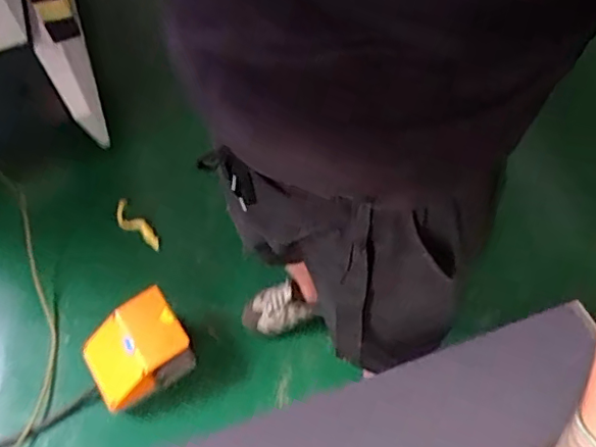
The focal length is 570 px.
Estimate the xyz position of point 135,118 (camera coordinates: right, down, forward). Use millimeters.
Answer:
(-499, -321, 1758)

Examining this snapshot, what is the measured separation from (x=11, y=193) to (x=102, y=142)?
0.439 m

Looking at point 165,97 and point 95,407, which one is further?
point 165,97

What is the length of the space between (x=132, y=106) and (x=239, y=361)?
2.843 ft

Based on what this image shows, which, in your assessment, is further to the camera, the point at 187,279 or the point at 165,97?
the point at 165,97

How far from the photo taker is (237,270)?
1.520m

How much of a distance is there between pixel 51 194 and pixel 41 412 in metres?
0.564

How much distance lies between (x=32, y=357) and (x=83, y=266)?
10.05 inches

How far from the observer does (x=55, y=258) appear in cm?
149.6

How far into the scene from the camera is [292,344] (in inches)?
53.85

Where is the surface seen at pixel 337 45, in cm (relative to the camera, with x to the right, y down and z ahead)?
(2.5, -11.4, 36.6)

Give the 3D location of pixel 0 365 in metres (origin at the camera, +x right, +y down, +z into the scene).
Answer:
(-0.755, 0.361, 1.456)

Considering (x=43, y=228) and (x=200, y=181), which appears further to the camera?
(x=200, y=181)

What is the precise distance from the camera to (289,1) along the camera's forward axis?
0.351 meters

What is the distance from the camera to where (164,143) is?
1.738 m

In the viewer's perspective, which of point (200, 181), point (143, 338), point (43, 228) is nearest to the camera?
point (143, 338)

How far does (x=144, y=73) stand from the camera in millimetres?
1867

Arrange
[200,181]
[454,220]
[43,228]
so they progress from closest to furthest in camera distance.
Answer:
1. [454,220]
2. [43,228]
3. [200,181]

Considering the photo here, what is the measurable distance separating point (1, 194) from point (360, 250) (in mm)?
1583

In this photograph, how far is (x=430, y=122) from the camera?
1.224ft

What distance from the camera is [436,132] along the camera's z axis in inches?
14.72

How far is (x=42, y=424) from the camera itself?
1.315 metres

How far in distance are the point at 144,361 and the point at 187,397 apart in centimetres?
15.7
